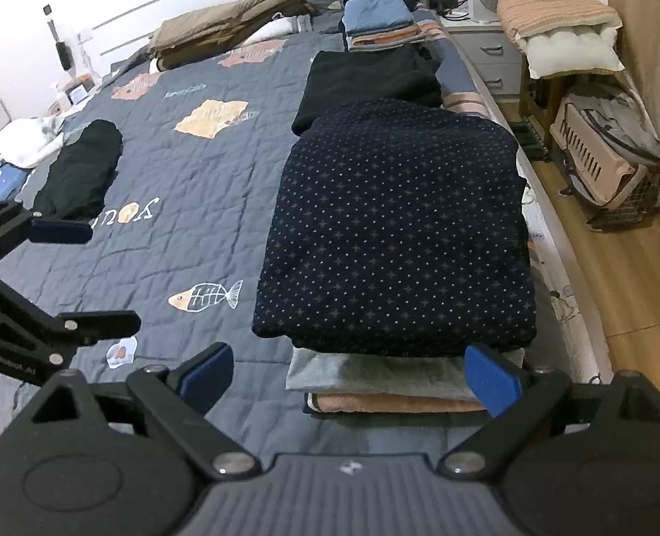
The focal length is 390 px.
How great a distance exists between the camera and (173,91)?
1236mm

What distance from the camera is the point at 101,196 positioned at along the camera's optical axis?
2.776ft

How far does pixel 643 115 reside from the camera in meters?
0.883

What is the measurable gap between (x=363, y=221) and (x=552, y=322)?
1.097ft

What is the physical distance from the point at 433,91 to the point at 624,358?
32.22 inches

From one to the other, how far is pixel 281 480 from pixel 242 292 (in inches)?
20.55

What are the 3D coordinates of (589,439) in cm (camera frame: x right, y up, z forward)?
(4.5, -3.1, 5.3)

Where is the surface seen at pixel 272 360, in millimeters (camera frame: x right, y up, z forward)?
(-72, -114, 479)

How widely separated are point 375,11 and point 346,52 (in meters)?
0.268

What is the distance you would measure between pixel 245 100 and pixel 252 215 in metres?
0.534

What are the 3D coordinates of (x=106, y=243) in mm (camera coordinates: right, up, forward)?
(-468, 46, 730)

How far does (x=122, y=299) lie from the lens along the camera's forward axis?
614mm

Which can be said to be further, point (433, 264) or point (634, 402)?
point (433, 264)

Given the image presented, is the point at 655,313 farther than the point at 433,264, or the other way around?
the point at 655,313

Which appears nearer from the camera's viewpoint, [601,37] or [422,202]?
[422,202]

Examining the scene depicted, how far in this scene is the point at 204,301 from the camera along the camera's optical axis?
0.565 meters

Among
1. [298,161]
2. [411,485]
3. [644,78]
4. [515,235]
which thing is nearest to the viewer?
[411,485]

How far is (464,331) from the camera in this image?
10.99 inches

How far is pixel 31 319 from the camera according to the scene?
0.164 metres

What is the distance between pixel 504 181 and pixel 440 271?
10.5 cm

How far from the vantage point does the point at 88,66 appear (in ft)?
5.929

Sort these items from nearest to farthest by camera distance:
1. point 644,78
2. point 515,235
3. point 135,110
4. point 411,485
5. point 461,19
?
1. point 411,485
2. point 515,235
3. point 644,78
4. point 135,110
5. point 461,19

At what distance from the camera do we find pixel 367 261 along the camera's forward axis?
0.305 metres
